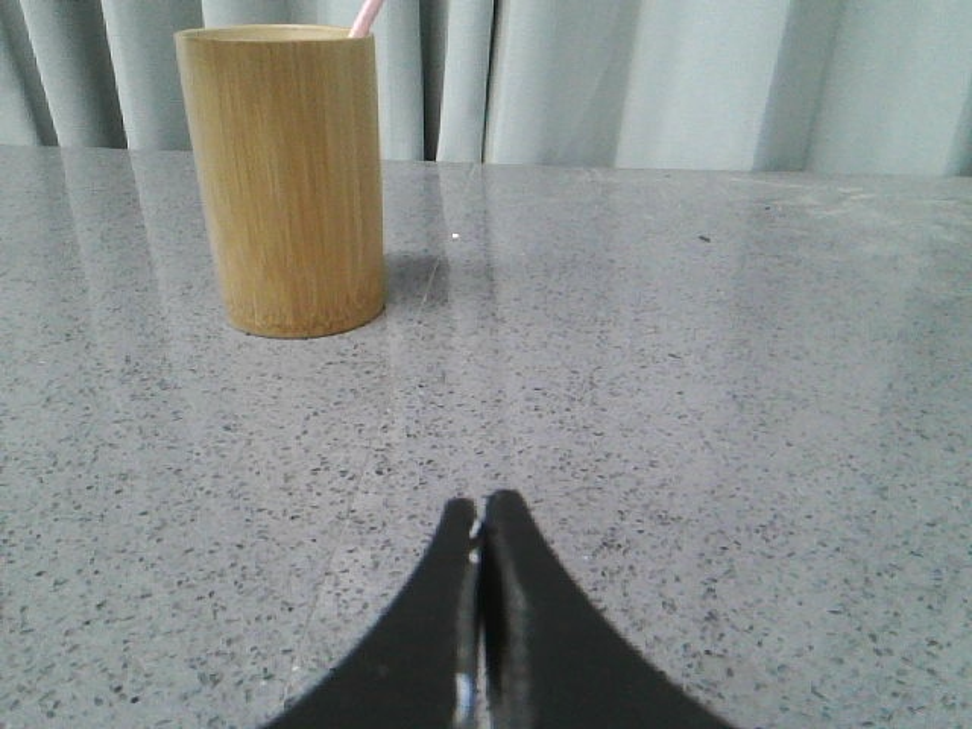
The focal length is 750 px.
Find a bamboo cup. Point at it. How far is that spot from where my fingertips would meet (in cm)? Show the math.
Where the fingertips would meet: at (500, 552), depth ≈ 11.7 cm
Bamboo cup: at (281, 97), depth ≈ 29.6 cm
Forward = object depth − fingertip depth = 29.6 − 11.7 = 17.9 cm
Right of the fingertips ≈ -8.1 cm
Down from the fingertips ≈ -13.0 cm
Total distance = √(forward² + right² + down²) = √(17.9² + (-8.1)² + (-13.0)²) = 23.6 cm
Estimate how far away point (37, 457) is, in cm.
26.0
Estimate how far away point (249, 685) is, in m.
0.18
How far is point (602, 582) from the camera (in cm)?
21.1
